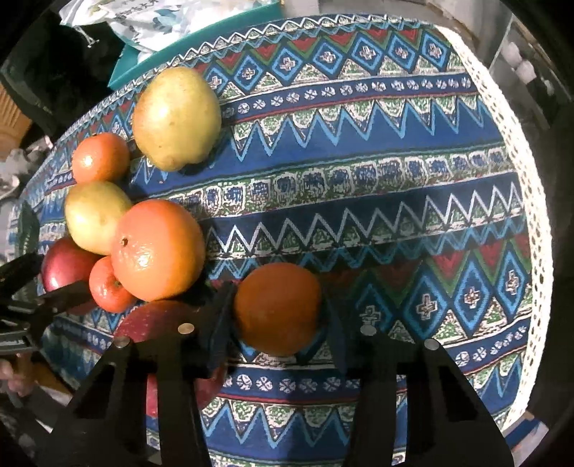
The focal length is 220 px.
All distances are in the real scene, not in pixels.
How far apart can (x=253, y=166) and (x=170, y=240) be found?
80 millimetres

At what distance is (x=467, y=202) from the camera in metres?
0.10

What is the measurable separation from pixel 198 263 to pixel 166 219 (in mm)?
32

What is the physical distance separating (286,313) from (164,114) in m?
0.14

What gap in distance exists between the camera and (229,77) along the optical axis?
16.7 cm

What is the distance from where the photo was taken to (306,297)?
98mm

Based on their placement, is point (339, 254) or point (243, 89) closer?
point (339, 254)

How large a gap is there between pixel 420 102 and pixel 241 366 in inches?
9.06

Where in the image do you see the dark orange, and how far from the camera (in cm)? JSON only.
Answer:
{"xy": [277, 308], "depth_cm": 9.5}

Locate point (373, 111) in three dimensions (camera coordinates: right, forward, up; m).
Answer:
(0.071, 0.135, 0.089)

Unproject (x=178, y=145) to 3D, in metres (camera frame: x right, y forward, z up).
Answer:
(-0.065, 0.129, 0.058)

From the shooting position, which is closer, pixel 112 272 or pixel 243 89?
pixel 112 272

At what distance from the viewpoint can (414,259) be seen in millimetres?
113

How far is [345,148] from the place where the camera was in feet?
0.45

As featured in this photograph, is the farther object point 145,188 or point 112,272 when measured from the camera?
point 145,188

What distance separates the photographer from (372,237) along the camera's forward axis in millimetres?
123

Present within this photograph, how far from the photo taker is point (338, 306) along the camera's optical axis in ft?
0.30

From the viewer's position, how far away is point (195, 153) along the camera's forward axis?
14.0 cm
